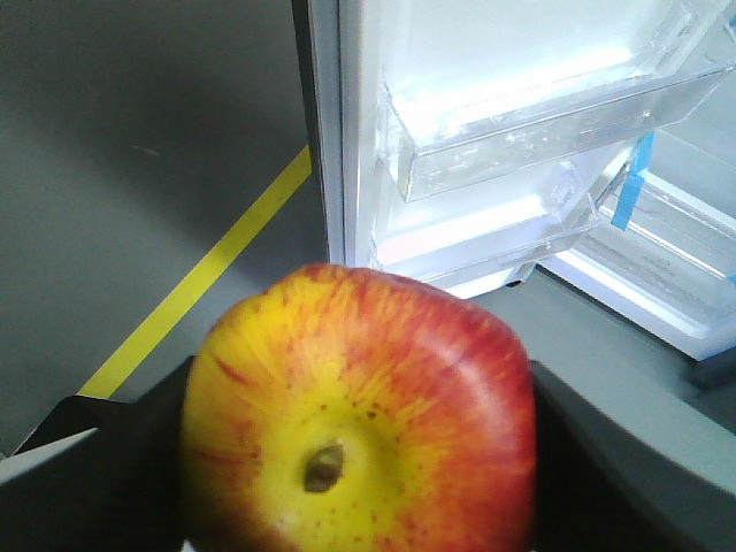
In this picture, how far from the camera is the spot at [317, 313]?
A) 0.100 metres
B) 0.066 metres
A)

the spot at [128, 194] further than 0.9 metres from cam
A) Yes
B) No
A)

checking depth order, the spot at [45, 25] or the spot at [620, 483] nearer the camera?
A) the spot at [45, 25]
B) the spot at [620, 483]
B)

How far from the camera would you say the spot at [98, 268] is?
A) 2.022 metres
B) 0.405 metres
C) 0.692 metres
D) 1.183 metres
D)

